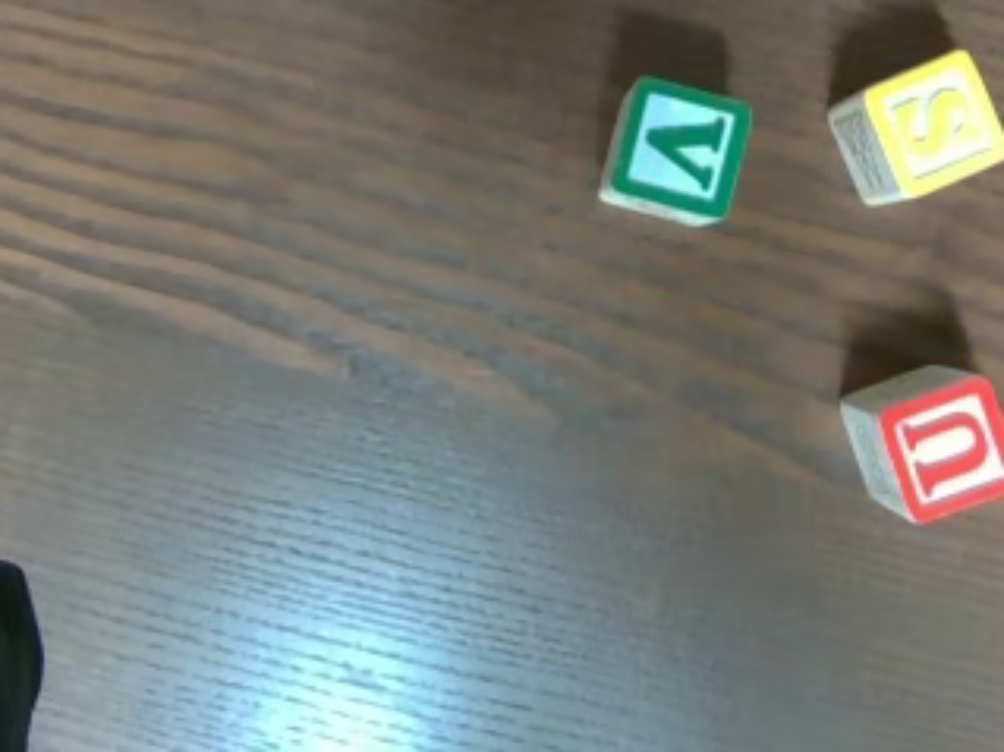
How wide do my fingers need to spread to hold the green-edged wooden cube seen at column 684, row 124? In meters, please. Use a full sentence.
To grasp the green-edged wooden cube seen at column 684, row 124, the gripper must open about 0.032 meters.
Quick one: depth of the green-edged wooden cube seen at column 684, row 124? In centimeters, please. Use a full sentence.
Seen from the camera, the green-edged wooden cube seen at column 684, row 124 lies at a depth of 25.7 centimeters.
